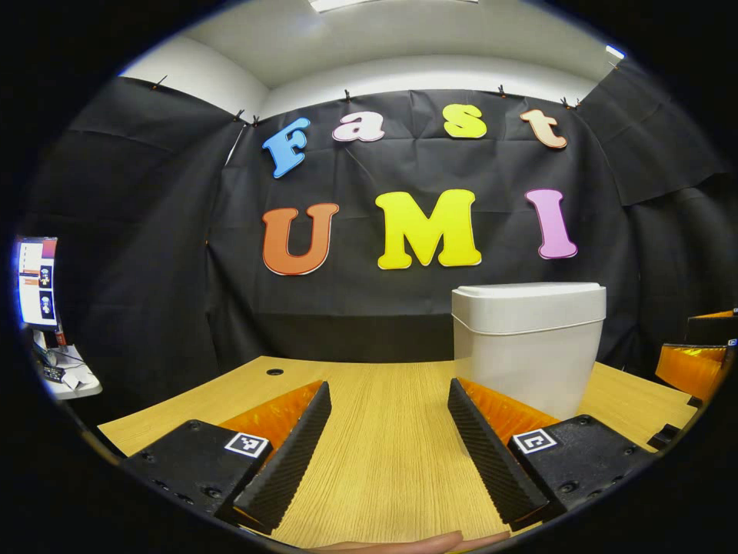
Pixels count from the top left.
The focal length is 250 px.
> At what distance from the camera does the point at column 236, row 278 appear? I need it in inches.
Roughly 31.3 inches.
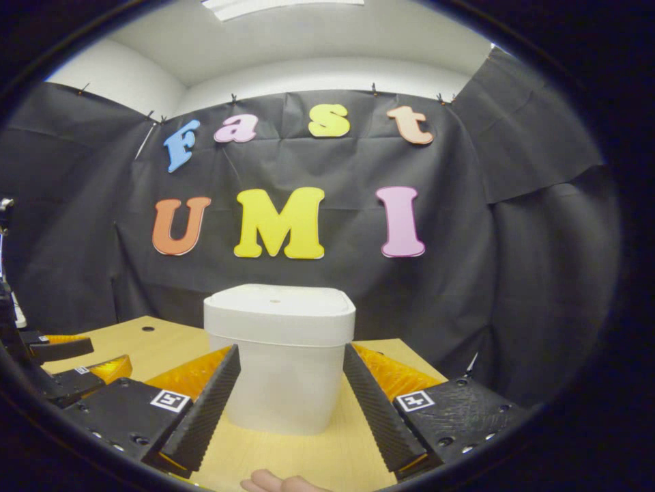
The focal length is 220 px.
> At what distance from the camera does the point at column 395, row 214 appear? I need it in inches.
Roughly 31.3 inches.
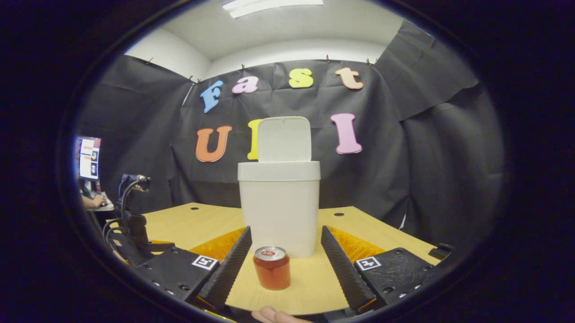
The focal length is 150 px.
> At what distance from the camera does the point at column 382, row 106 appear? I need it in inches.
Roughly 31.3 inches.
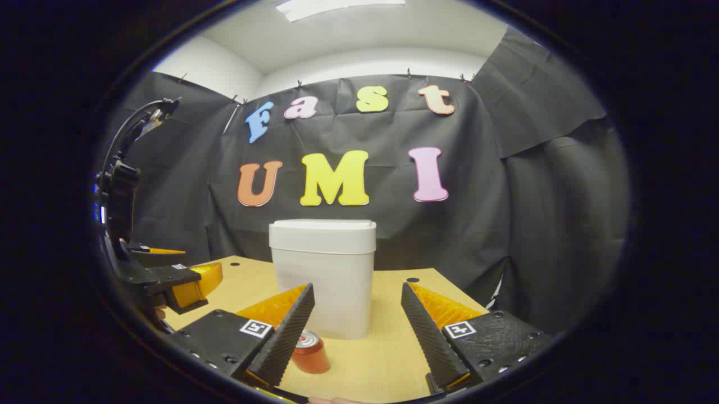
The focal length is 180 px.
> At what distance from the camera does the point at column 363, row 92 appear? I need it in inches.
Roughly 36.4 inches.
